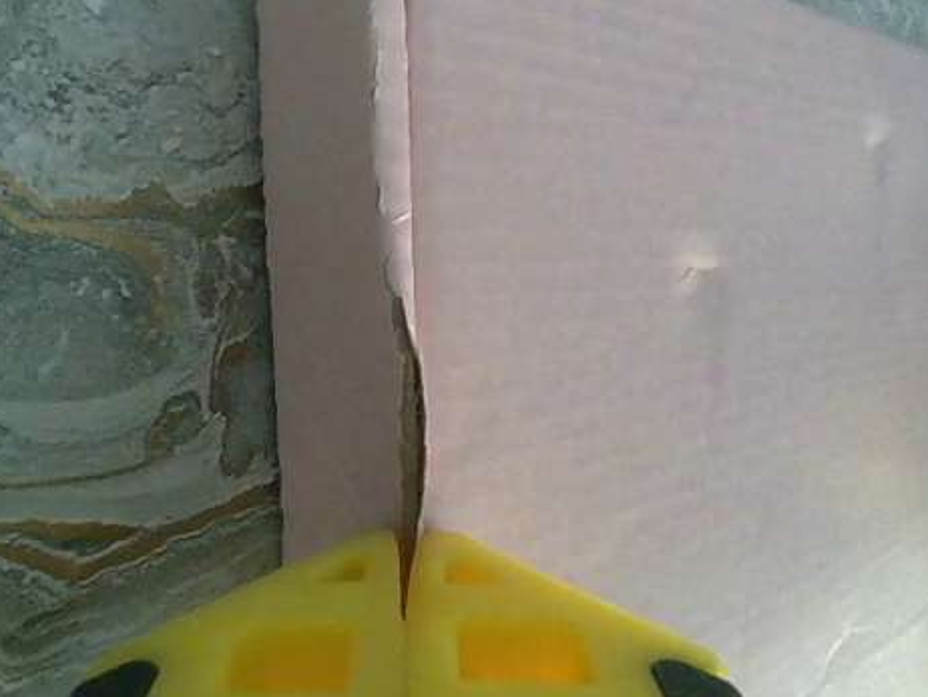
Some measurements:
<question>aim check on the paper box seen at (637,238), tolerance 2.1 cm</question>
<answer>No.</answer>
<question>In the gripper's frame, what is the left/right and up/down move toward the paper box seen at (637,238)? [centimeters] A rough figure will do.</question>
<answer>right by 3; up by 3</answer>
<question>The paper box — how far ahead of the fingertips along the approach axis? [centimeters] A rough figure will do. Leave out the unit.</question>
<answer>4</answer>
